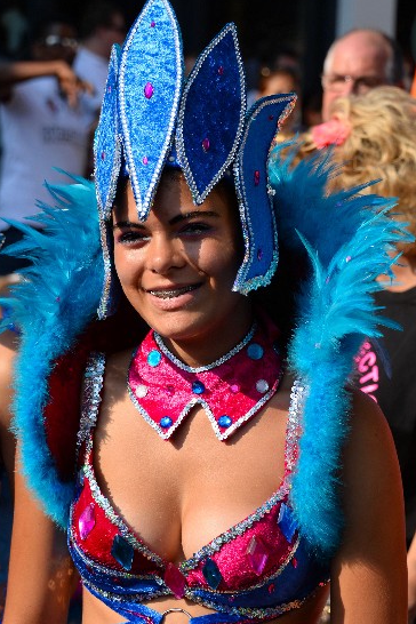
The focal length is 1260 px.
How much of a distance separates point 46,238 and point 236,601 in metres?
0.70

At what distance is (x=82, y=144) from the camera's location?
258 inches

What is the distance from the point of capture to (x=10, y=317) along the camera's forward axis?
2253 millimetres

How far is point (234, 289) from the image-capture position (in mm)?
1995

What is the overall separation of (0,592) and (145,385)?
2.42ft

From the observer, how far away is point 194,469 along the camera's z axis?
208 cm

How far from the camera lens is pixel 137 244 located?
2.05 meters

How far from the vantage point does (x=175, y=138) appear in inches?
77.4

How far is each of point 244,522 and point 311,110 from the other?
230 inches

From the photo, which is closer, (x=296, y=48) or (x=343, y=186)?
(x=343, y=186)

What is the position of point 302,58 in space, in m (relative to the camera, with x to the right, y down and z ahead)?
(0.69, -1.84, 9.18)

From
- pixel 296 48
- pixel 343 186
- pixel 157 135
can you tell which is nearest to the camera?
pixel 157 135

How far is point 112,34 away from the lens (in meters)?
7.09

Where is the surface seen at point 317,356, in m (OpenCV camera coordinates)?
(0.17, 0.07, 2.03)

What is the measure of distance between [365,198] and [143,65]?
451 millimetres

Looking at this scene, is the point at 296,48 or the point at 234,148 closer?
the point at 234,148

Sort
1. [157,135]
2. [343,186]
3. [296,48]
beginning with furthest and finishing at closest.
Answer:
1. [296,48]
2. [343,186]
3. [157,135]

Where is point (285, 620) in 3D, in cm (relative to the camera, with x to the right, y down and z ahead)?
(12, 50, 204)

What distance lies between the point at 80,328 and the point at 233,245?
34cm

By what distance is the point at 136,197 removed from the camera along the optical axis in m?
1.99

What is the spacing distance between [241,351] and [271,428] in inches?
5.8

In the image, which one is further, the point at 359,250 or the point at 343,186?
the point at 343,186

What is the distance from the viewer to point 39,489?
2131 millimetres
